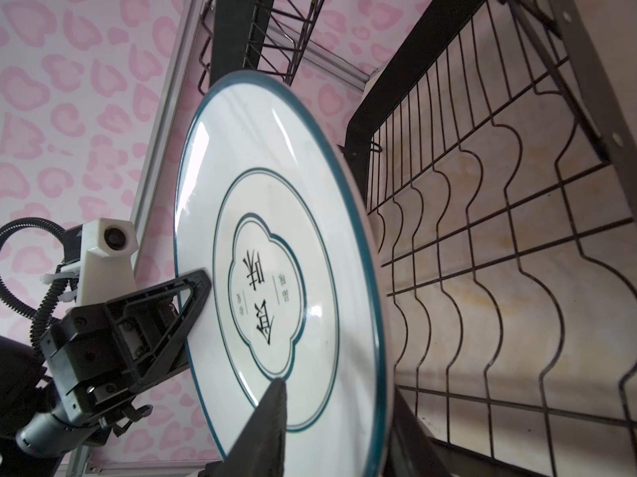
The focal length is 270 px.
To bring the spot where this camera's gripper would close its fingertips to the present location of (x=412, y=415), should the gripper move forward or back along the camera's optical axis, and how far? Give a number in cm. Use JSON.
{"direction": "back", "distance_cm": 2.1}

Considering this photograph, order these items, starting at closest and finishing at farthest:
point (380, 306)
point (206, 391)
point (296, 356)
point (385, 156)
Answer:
point (380, 306), point (296, 356), point (206, 391), point (385, 156)

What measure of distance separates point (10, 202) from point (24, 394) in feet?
1.759

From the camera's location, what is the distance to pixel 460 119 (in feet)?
0.916

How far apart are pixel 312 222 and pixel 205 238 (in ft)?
0.416

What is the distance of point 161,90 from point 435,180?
1.967 ft

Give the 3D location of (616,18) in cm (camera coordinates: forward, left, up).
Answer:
(18.5, -21.5, 14.8)

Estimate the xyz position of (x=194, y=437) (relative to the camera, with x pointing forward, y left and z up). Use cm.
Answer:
(71.1, 32.7, -48.9)

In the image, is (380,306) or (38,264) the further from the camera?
(38,264)

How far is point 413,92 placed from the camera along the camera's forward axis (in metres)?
0.381

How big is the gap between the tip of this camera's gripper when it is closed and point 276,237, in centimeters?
6.5

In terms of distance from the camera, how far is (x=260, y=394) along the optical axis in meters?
0.156

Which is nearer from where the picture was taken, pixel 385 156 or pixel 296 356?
pixel 296 356

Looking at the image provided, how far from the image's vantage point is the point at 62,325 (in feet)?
0.629

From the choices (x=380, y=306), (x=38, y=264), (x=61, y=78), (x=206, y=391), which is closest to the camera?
(x=380, y=306)

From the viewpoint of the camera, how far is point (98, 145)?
0.569 metres

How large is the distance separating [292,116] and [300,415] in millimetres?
110

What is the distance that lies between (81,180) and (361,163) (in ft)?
1.896

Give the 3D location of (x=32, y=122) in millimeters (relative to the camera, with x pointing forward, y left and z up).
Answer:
(536, 554, 209)

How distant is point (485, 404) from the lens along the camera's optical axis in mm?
197

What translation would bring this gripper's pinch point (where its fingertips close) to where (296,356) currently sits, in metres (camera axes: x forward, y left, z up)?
(0.025, 0.014, 0.002)

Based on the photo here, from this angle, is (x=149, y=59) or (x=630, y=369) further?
(x=149, y=59)

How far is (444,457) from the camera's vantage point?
19.9cm

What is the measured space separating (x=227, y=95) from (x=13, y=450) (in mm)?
319

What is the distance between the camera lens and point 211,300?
0.663ft

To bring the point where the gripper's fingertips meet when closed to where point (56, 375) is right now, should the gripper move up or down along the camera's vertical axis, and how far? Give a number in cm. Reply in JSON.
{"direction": "down", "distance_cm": 3.4}

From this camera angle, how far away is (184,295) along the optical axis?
0.702 ft
